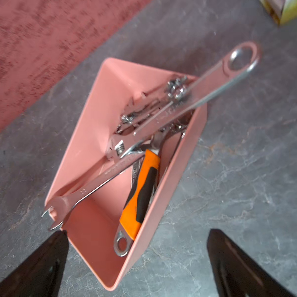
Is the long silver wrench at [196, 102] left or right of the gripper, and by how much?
right: 5.9 cm
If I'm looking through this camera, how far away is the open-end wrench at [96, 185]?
24.0 cm
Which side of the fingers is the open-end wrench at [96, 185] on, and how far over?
left: 5.7 cm
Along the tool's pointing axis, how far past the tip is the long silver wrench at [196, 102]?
10.1 cm
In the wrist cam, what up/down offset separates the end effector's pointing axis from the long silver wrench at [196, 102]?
up: 5.0 cm
